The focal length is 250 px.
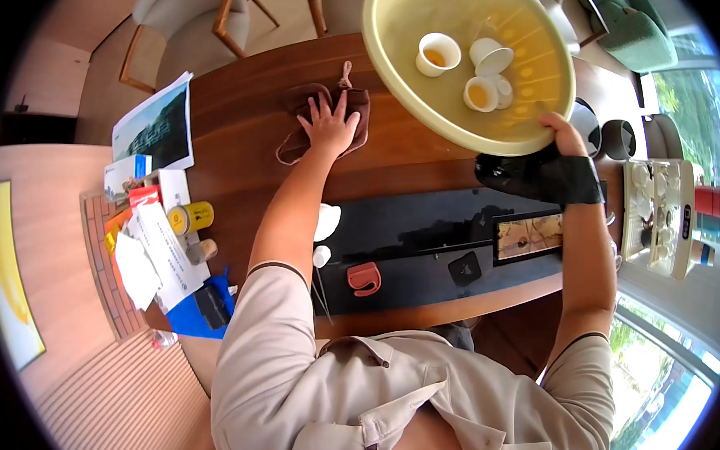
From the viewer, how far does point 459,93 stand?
36.0 centimetres

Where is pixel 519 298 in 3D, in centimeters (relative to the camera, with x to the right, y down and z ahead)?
(46.5, 21.6, 59.6)

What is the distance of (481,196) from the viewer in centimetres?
50.3

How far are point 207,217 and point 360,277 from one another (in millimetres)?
397

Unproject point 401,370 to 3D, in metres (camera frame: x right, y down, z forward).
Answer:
(0.044, 0.160, 0.237)

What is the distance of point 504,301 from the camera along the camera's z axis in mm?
597

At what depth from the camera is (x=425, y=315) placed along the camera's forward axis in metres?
0.59

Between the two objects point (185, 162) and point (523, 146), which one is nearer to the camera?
point (523, 146)

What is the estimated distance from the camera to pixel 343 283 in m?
0.53

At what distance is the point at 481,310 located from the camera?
59.4cm

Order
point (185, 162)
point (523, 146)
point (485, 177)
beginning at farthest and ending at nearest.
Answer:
point (185, 162), point (485, 177), point (523, 146)

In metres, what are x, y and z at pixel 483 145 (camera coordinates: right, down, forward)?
(0.149, -0.097, 0.264)

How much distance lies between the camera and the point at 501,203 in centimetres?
50.4

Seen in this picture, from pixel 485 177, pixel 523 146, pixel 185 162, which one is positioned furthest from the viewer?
pixel 185 162

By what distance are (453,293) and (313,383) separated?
449mm

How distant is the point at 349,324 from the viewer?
1.831 ft

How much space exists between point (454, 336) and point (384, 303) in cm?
25.9

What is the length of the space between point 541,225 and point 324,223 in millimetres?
524

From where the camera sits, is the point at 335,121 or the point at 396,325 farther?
the point at 396,325

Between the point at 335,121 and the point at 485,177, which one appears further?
the point at 335,121

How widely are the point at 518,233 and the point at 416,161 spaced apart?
0.999 feet

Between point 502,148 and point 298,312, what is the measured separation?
306 mm

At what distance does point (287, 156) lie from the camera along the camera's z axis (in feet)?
1.71
